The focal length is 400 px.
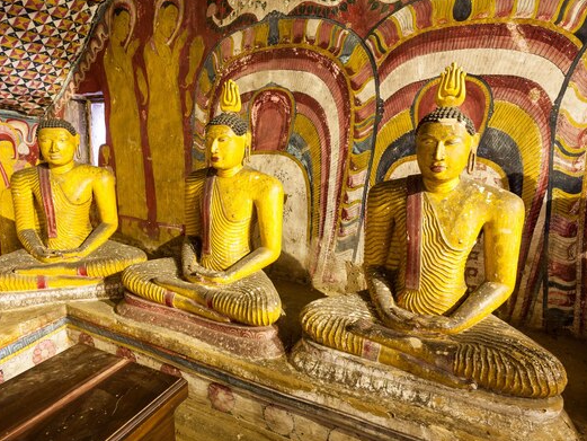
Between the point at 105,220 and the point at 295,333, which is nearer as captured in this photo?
the point at 295,333

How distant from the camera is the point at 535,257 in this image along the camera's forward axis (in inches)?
108

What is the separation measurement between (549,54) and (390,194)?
1.29 m

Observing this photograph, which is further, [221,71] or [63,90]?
[63,90]

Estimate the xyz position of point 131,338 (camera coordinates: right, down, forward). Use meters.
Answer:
(-1.09, 0.80, 2.65)

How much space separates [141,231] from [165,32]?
6.78ft

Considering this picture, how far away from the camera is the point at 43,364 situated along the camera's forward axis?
179 cm

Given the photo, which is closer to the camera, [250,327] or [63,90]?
[250,327]

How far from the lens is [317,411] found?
209 centimetres

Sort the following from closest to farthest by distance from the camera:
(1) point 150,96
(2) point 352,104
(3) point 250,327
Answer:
(3) point 250,327 < (2) point 352,104 < (1) point 150,96

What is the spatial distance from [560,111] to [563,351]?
57.9 inches

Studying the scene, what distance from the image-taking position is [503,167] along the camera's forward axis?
8.91 feet

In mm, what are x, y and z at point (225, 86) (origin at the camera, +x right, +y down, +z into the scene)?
(-447, -883, 2616)

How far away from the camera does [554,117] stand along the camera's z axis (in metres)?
2.53

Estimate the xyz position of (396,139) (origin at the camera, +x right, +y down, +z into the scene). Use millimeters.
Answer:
(749, -596, 2995)

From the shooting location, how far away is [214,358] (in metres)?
2.33

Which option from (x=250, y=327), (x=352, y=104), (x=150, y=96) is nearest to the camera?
(x=250, y=327)

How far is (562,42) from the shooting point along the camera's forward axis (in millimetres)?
2434

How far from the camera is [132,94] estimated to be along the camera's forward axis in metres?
4.05

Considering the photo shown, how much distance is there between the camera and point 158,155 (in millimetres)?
4031

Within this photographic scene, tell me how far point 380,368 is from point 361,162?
1.63 metres

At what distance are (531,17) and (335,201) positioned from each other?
171cm

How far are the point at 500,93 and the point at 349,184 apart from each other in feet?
3.84
